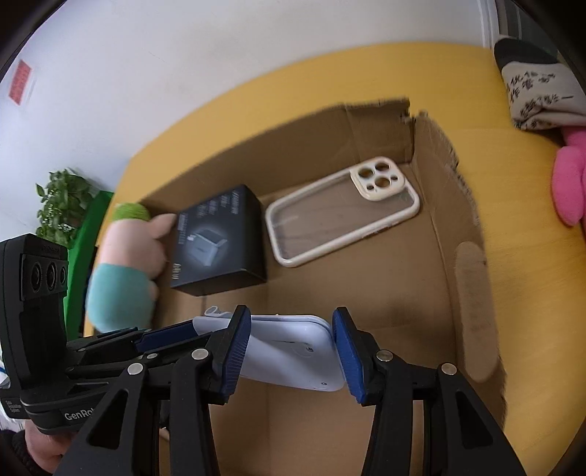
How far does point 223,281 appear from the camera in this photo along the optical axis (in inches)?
8.32

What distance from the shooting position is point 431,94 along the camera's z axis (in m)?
0.233

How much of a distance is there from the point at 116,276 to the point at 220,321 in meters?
0.182

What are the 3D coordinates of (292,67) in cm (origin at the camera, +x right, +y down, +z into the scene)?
(0.7, -45.9, 41.9)

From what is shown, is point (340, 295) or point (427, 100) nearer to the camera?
point (340, 295)

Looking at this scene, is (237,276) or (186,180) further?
(186,180)

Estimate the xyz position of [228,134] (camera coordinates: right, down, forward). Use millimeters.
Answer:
(-119, -229, 383)

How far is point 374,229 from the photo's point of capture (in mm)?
189

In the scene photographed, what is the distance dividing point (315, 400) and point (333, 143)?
0.239 m

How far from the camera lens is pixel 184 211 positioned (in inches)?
9.93

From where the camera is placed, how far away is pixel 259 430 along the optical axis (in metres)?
0.169

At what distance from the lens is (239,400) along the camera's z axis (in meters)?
0.189

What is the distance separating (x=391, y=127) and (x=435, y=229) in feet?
0.339

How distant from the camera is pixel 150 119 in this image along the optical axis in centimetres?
54.6

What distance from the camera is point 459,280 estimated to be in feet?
0.320

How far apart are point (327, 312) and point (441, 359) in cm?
11.0

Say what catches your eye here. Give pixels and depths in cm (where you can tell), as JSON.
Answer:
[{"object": "pink-and-teal plush", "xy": [125, 264], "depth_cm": 22.3}, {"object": "yellow table", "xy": [531, 256]}, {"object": "green plant", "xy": [62, 205]}, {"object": "cream phone case", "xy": [341, 212], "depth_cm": 21.3}, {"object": "pink plush", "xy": [571, 183]}, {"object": "cardboard box", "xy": [462, 278], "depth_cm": 9.7}]

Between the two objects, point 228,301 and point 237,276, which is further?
point 228,301
